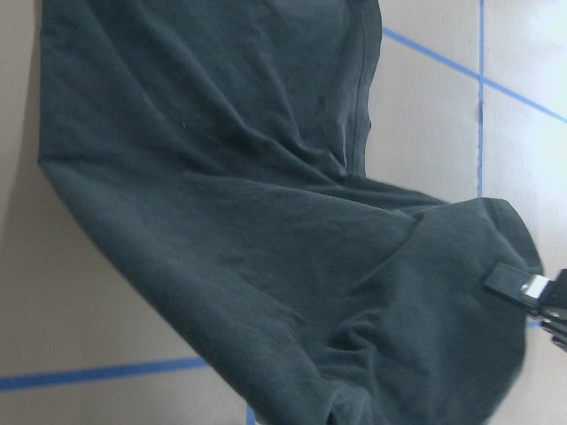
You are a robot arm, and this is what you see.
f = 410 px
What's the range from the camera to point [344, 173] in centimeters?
46.1 cm
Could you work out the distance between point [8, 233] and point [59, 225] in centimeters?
3.4 cm
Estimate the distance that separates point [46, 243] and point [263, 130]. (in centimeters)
21.7 cm
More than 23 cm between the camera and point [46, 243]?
yes
